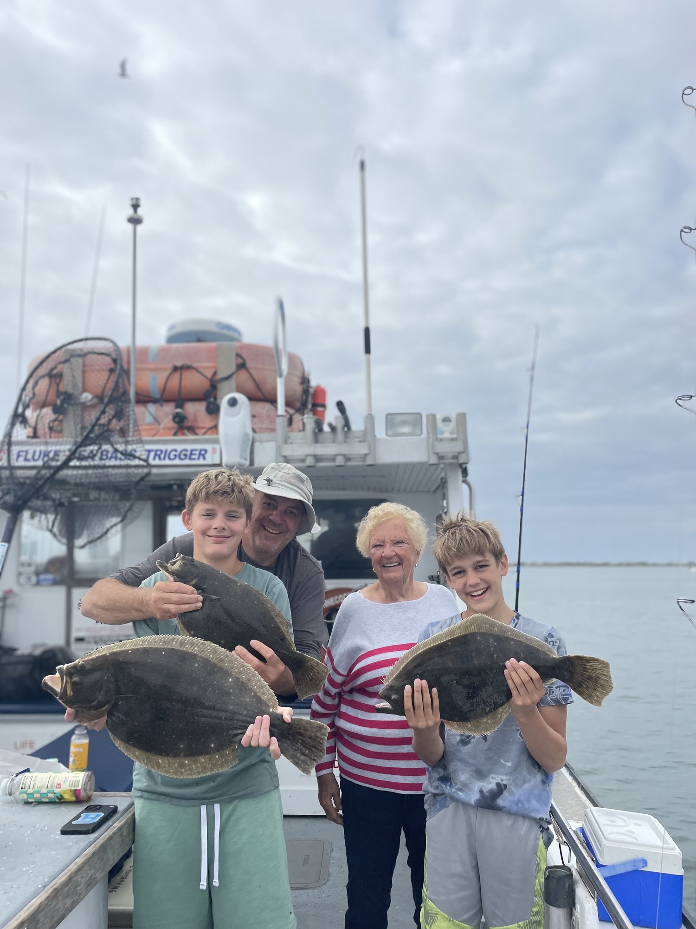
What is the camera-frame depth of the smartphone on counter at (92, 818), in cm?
216.8
